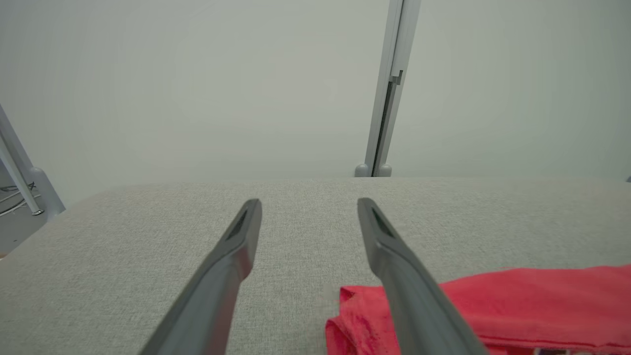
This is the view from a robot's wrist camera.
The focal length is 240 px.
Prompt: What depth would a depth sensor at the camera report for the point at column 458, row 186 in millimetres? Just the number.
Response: 396

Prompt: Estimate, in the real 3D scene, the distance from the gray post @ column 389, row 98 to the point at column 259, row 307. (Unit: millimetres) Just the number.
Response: 644

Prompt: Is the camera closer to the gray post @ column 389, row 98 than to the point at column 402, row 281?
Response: no

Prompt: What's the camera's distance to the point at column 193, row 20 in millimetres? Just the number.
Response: 535

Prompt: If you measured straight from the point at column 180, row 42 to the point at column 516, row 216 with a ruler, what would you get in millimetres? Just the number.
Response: 747

